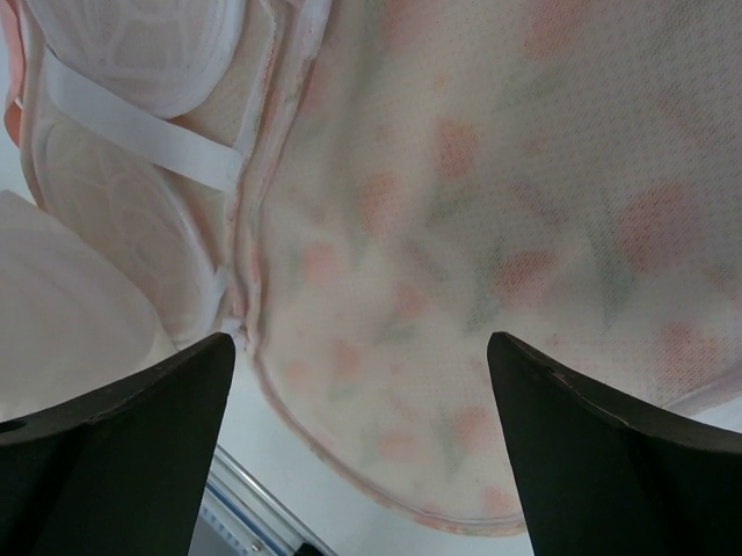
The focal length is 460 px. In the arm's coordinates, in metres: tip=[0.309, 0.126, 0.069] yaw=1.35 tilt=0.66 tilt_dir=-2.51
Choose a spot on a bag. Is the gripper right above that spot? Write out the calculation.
Bag: at (478, 168)
Going straight down, the gripper lands at: (427, 280)
Error right in the picture ≈ 0.017 m
Error up in the picture ≈ 0.050 m
Picture right, in the arm's axes = (cos(yaw), sin(yaw)) = (cos(1.35), sin(1.35)) = (0.219, 0.976)
Picture up, in the arm's axes = (-sin(yaw), cos(yaw)) = (-0.976, 0.219)
Move = error right × picture right + error up × picture up = 0.017 × (0.219, 0.976) + 0.050 × (-0.976, 0.219) = (-0.045, 0.028) m
Goal = tip + move = (0.309, 0.126) + (-0.045, 0.028) = (0.264, 0.154) m
Distance to move = √((-0.045)² + 0.028²) = 0.053 m
Lined up (within 0.02 m)? 0.053 ≥ 0.02, so no
